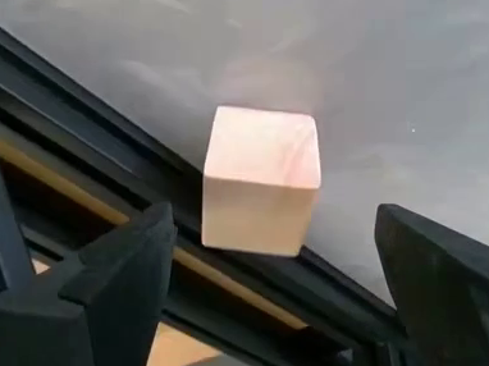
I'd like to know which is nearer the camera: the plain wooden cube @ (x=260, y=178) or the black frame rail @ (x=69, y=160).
plain wooden cube
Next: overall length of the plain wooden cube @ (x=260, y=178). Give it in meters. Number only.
0.041
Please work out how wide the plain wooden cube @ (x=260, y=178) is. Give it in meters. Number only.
0.029
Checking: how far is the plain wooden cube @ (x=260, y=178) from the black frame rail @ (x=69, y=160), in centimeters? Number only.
6.3
